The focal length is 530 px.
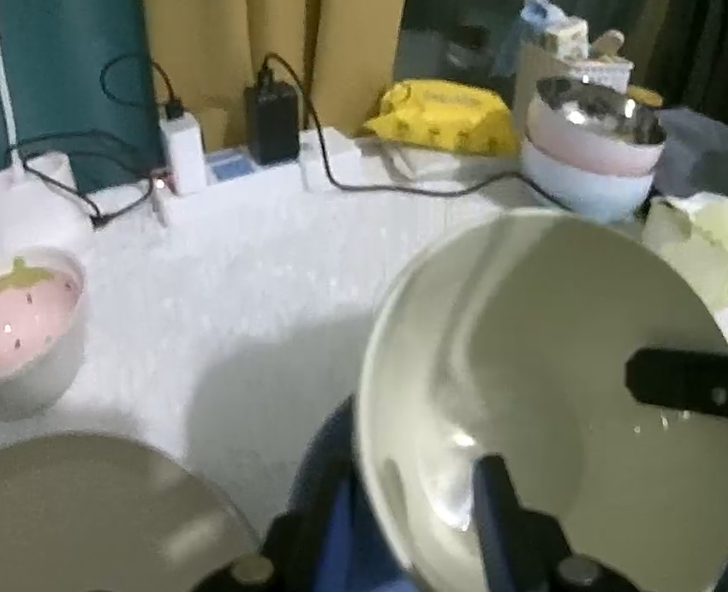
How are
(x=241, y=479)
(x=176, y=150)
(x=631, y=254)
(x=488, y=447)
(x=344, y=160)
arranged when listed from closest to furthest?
(x=631, y=254) < (x=488, y=447) < (x=241, y=479) < (x=176, y=150) < (x=344, y=160)

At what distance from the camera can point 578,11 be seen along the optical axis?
1.002m

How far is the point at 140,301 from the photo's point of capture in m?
0.349

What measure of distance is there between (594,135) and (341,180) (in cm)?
22.6

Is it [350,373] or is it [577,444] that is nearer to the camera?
[577,444]

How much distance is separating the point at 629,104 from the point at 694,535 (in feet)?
1.290

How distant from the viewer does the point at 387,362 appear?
14.5cm

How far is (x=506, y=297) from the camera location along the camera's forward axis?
0.165m

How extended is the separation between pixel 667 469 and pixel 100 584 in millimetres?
236

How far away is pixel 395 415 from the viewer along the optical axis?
15.2cm

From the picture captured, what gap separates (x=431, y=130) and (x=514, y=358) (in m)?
0.346

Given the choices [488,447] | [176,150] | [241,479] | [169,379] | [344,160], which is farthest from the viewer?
[344,160]

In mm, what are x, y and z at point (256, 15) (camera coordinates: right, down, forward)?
(-100, -251, 417)

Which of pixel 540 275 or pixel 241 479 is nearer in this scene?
pixel 540 275

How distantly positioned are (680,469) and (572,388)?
4.7cm

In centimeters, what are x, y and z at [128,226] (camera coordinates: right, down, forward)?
(-20.5, -6.3, 42.3)

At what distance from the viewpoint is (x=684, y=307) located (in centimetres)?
14.1

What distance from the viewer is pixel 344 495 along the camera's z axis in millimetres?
107

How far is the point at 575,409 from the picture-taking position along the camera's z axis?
0.549 feet

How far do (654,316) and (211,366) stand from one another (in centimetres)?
24.5

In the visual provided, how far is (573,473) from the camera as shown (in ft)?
0.527

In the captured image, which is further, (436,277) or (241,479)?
(241,479)

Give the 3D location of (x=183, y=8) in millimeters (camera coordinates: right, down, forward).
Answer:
(-156, -244, 379)
